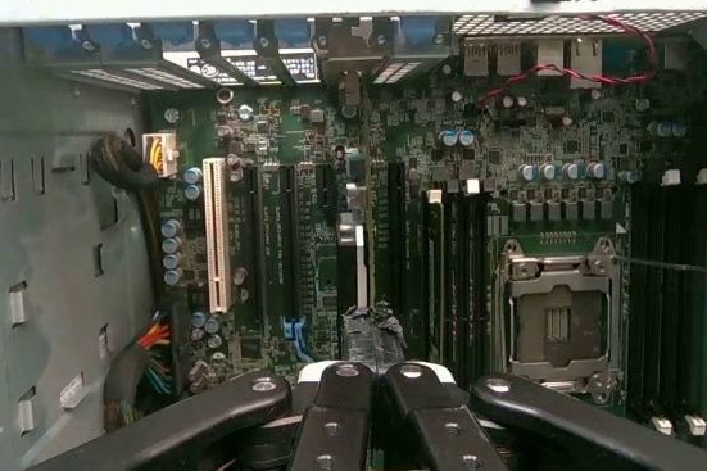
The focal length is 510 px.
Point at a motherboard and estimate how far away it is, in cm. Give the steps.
Location: (451, 203)
Edge pixels: (161, 216), (631, 237)
Apparent span = √((631 − 161)² + (237 − 216)²) = 470 px
True span ≈ 27.6 cm
Distance from the camera = focal length × true span ÷ apparent span = 510 × 27.6 ÷ 470 = 29.9 cm
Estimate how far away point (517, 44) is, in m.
0.269
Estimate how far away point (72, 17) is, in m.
0.135
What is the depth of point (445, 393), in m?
0.102
